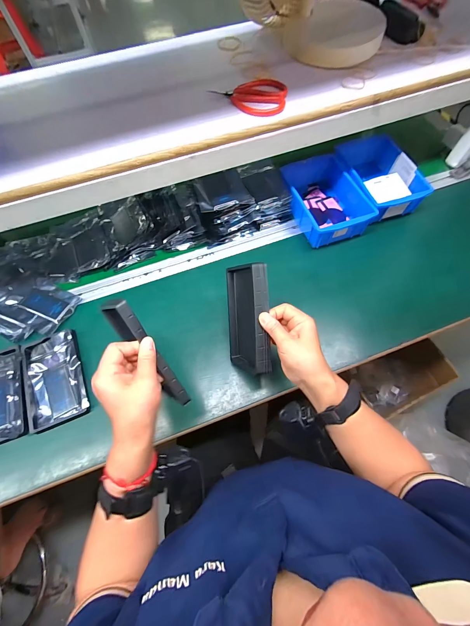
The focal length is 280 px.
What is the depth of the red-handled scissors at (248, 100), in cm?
42.9
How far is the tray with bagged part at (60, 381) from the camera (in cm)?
47.9
